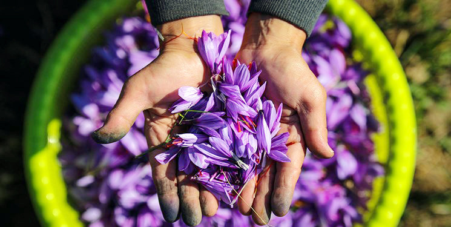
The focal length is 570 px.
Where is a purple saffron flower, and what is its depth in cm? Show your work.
Location: (213, 49)
Edges: (212, 73), (213, 33)
Size in the image = √((213 − 212)² + (73 − 33)²) = 40 px
Physical size ≈ 3.9 cm
Distance = focal length × physical size ÷ size in the image = 570 × 3.9 ÷ 40 = 55.6 cm
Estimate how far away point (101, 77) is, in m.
0.657
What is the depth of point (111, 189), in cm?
63.5
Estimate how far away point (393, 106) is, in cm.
64.5
